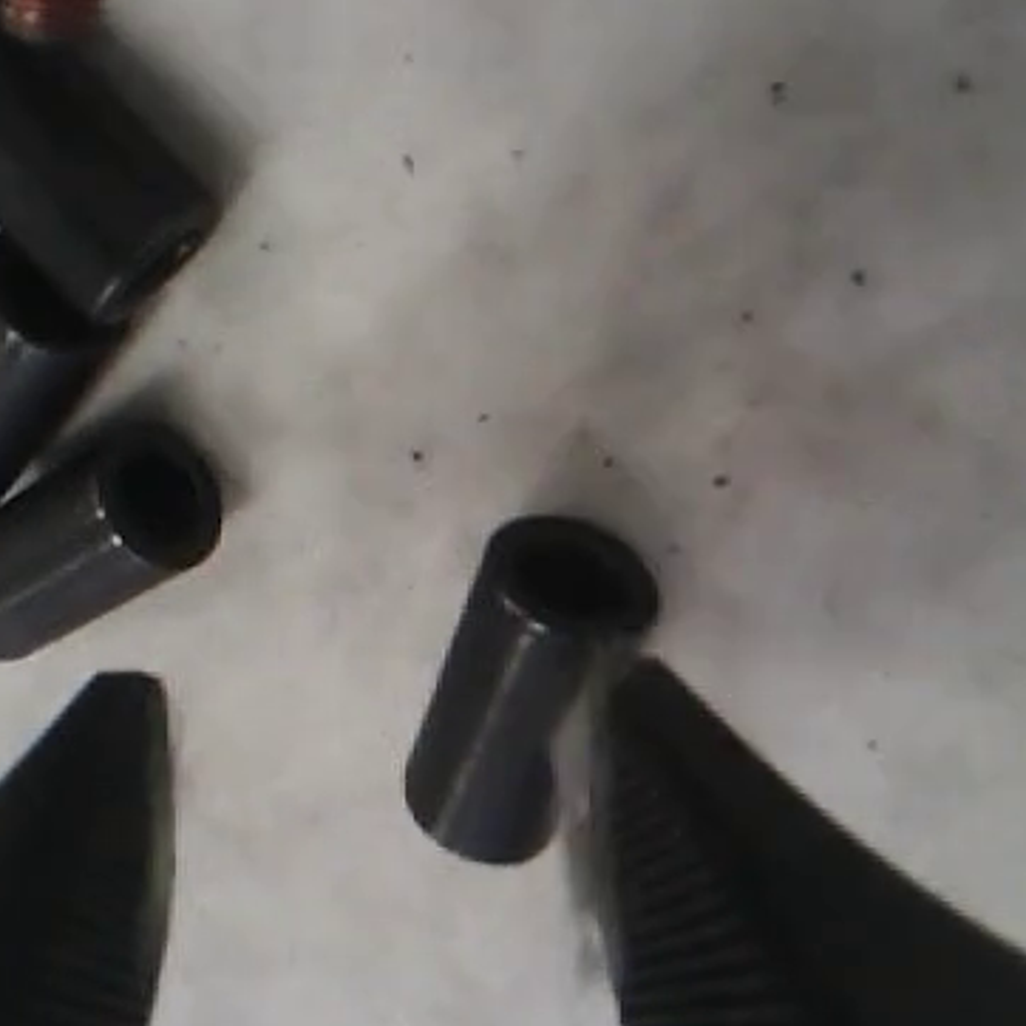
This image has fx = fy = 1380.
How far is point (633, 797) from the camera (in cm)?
10.3
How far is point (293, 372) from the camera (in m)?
0.15
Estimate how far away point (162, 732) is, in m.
0.12
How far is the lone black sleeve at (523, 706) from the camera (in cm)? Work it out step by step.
True size ≈ 3.8 cm
Edges: (467, 859), (592, 522)
Size in pixels = √((592 − 467)² + (859 − 522)²) = 359 px
Depth = focal length × true size / size in pixels = 1380 × 3.8 / 359 = 14.6 cm
